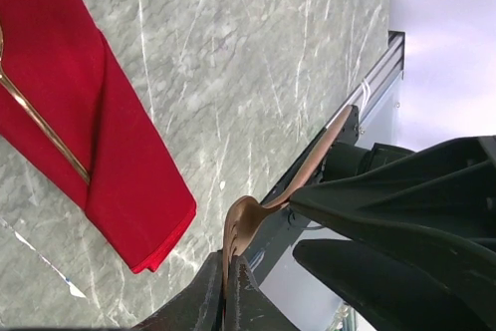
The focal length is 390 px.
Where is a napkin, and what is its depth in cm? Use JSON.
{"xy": [60, 62], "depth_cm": 22.9}
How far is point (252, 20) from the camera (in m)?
0.369
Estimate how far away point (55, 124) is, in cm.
24.2
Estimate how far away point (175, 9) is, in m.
0.299
